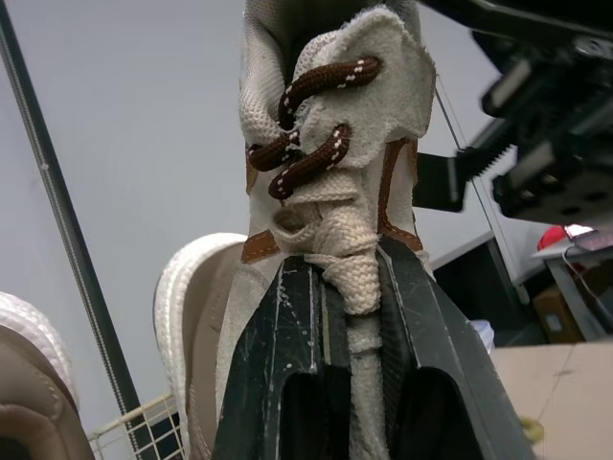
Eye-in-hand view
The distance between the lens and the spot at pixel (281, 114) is 80 mm.
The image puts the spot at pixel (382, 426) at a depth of 69 mm.
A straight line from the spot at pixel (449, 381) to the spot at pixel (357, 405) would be 21 mm long.
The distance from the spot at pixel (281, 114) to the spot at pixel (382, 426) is 65 mm.
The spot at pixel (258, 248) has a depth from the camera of 102 mm.
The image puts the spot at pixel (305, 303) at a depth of 66 mm.
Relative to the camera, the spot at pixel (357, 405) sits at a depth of 70 mm.
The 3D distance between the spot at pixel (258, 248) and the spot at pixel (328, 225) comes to 33 mm.
